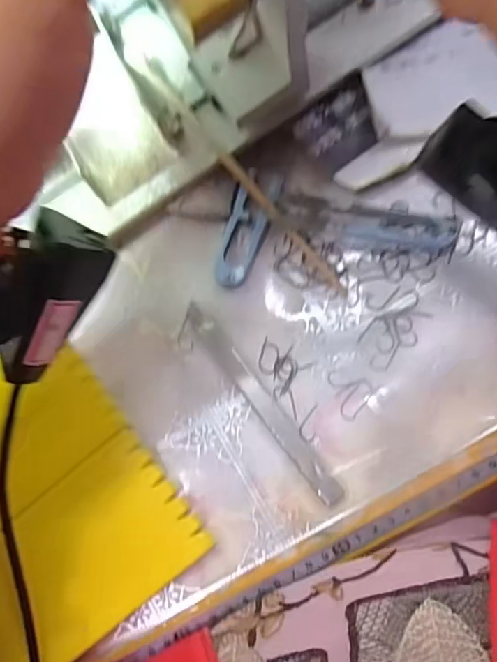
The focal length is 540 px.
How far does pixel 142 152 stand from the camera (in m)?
0.32

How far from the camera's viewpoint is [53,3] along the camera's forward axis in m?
0.14

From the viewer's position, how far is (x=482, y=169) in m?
0.22

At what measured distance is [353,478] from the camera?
28.0 centimetres

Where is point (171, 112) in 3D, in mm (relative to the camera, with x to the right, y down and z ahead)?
(-41, -116, 314)

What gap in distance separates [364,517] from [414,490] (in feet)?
0.10

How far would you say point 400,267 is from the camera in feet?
0.98

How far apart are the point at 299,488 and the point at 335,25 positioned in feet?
0.82

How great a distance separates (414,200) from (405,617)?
0.21m

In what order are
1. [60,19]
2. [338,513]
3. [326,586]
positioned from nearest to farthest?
[60,19] < [326,586] < [338,513]

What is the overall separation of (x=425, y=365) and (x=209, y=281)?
0.13 metres

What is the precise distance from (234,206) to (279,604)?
0.21 m

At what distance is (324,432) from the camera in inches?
11.34

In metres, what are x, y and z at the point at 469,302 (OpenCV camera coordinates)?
(0.119, -0.014, 0.288)

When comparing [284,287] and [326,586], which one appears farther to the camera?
[284,287]

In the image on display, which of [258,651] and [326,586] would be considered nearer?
[258,651]

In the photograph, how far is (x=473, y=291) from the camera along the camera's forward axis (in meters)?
0.29

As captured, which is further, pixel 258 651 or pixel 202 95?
pixel 202 95

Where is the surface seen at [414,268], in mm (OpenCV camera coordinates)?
(92, -32, 298)

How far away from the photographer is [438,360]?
0.28 meters

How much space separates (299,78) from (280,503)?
219 millimetres

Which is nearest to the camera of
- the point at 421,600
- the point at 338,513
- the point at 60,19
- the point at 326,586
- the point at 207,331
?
the point at 60,19

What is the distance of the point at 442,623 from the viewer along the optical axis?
0.20 m
